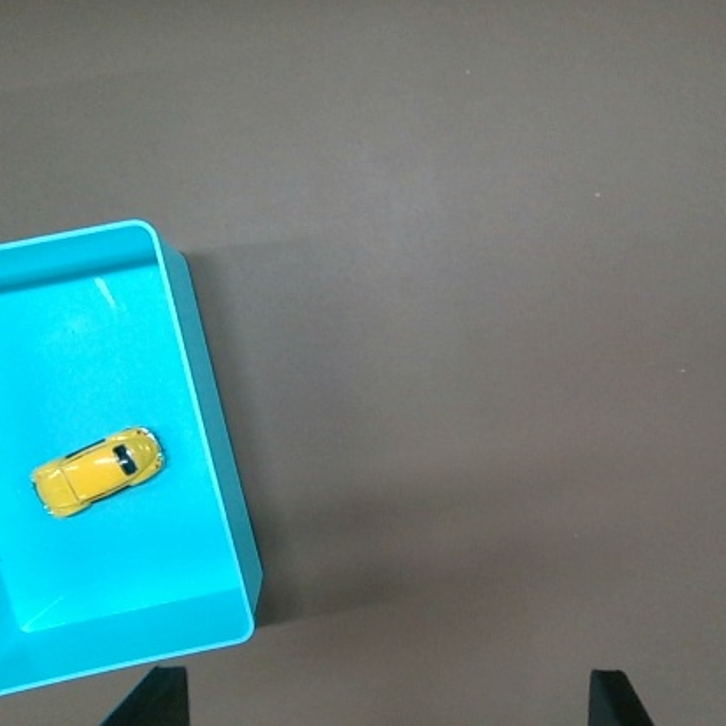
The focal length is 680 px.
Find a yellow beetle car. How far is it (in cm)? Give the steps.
Location: (123, 460)
Edge pixels: (39, 497), (158, 446)
Apparent size = √((158 - 39)² + (497 - 446)²) = 129 px
True size ≈ 10.6 cm
Distance = focal length × true size / apparent size = 680 × 10.6 / 129 = 55.9 cm
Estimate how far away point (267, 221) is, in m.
0.571
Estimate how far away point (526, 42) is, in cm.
56.7
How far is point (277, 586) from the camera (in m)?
0.616
